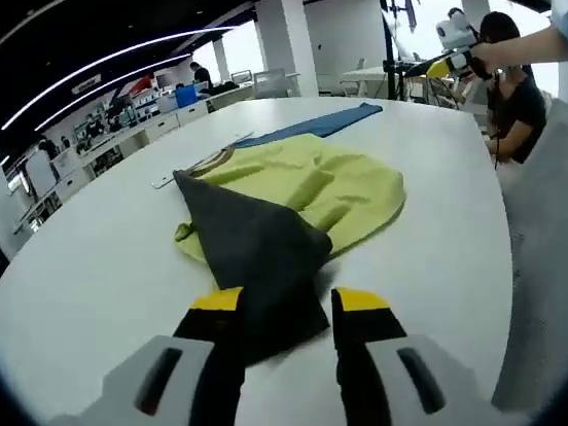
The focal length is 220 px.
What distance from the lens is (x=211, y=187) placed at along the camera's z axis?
29.2 centimetres

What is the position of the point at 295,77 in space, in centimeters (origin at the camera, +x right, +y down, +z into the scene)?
(21.2, -246.2, 341.4)

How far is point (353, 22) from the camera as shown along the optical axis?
3060 millimetres

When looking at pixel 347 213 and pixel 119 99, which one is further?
pixel 119 99

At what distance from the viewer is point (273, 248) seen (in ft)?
0.56

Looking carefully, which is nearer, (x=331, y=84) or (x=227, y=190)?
(x=227, y=190)

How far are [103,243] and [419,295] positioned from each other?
1.499ft

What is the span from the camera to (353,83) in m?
2.57

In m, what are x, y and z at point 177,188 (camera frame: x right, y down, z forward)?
(-0.205, -0.044, 0.381)

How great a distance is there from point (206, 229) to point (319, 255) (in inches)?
5.01

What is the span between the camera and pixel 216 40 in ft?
15.03

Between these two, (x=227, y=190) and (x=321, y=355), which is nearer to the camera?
(x=321, y=355)

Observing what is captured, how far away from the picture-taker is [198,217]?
0.26 m

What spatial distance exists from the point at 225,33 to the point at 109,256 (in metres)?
6.48

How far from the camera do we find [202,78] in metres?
3.43

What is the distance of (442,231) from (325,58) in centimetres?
520.5

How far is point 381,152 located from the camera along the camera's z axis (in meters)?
0.34
